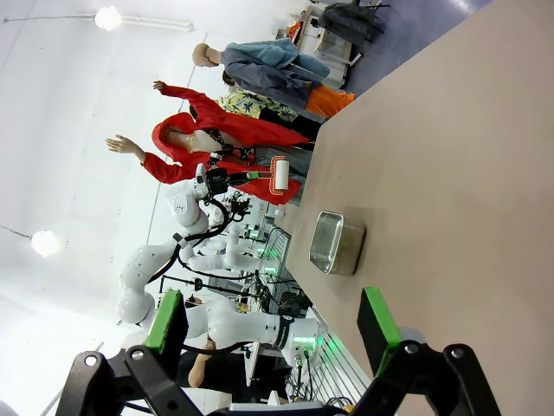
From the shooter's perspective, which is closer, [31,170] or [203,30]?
[31,170]

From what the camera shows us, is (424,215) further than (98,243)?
No

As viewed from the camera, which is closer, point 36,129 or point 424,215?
point 424,215

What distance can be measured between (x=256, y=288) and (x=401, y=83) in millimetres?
2300

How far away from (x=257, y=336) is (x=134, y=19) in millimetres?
5345

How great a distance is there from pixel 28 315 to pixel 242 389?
3.299m

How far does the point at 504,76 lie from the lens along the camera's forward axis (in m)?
0.298

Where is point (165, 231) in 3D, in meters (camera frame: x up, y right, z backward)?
(-0.298, -1.788, -4.795)

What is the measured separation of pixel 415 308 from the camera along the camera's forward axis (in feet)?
1.301

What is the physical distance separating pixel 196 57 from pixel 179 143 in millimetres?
767

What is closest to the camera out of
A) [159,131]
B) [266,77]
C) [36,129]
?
[159,131]

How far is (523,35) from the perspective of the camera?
257mm

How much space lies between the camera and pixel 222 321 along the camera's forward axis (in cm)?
98.9

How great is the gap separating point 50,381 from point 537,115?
3.643 metres

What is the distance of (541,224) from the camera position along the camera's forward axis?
0.741 feet

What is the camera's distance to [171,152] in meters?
1.760

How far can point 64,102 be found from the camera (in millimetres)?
3927

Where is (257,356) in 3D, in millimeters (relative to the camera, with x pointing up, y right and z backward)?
(-1040, -149, -2120)

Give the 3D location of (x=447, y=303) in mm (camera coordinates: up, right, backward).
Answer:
(-111, 208, -336)

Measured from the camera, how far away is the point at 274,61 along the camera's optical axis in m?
2.103

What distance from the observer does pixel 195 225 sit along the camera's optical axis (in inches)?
43.58

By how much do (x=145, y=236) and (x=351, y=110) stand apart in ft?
14.870

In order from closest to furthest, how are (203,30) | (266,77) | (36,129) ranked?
(266,77), (36,129), (203,30)
